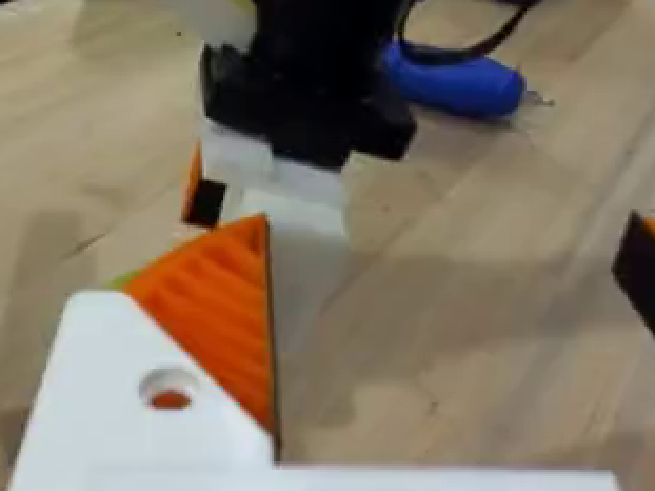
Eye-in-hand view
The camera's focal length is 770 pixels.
**What is the depth value of the spot at pixel (295, 479)? Give it in inches. Reply in plain English.**
3.4 in or so.

**which one closer to camera, the spot at pixel (116, 119) or the spot at pixel (350, 279)? Reply in plain English.**
The spot at pixel (350, 279).

**Estimate depth: the spot at pixel (83, 445). Give it in inches. Reply in plain English.**
It's about 3.7 in away.

**quick q: the spot at pixel (428, 260) farther from cam than the spot at pixel (192, 114)? (yes/no)**
No.

**i need the depth for the spot at pixel (588, 163)
Give it in inches. Reply in plain English.**
Roughly 22.3 in from the viewpoint.

